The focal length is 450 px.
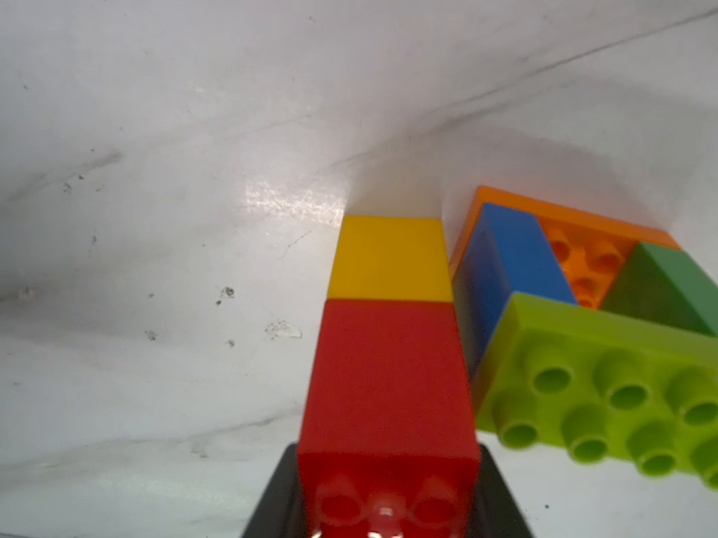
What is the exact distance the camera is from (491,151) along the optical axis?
0.125 m

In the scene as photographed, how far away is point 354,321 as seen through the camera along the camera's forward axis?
0.335 ft

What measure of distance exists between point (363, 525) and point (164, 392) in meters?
0.138

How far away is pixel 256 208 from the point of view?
0.143 m

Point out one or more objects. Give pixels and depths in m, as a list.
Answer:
- red brick [386,394]: 0.086 m
- yellow brick [389,257]: 0.122 m
- bench [38,50]: 0.122 m

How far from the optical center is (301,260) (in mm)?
153

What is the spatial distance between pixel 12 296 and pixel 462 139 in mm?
170

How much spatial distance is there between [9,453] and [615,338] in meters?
0.268

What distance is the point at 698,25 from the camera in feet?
0.336

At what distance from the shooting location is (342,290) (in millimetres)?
111

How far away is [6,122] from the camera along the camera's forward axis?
0.135m

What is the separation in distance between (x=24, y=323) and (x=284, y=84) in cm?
13.9

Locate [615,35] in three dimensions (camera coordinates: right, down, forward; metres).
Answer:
(0.066, -0.056, 0.106)

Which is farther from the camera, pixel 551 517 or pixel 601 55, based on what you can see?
pixel 551 517

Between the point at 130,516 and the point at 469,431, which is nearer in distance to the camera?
the point at 469,431

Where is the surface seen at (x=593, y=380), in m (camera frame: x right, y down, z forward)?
(0.049, 0.021, 0.092)

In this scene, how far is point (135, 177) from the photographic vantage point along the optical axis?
14.1cm

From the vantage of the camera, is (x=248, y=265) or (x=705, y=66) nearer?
(x=705, y=66)
